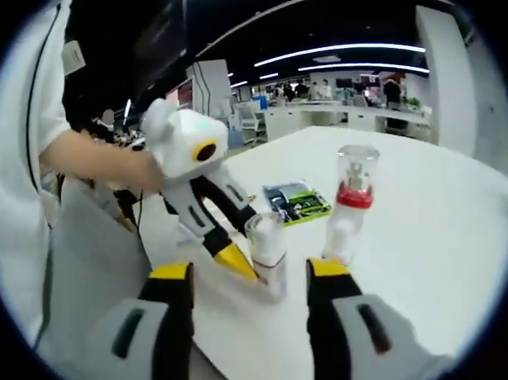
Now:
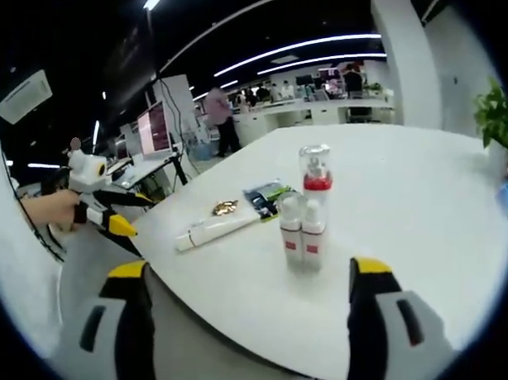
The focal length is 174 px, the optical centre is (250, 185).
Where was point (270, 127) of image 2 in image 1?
[304, 124]
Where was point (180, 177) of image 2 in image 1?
hidden
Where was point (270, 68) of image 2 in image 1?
[312, 66]
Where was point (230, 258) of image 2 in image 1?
hidden
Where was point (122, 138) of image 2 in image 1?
hidden
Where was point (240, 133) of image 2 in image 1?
[273, 125]
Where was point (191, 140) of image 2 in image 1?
hidden
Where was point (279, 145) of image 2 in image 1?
[311, 144]
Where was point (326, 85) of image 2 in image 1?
[366, 91]
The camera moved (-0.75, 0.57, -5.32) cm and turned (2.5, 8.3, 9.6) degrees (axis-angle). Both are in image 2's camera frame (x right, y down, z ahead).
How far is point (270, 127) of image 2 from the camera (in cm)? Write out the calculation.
Same point in image 1: (304, 124)
Lens distortion: too large to triangulate
Depth ~ 280.2 cm
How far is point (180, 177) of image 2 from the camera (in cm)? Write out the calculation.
Same point in image 1: hidden, so can't triangulate
Depth ~ 87.3 cm
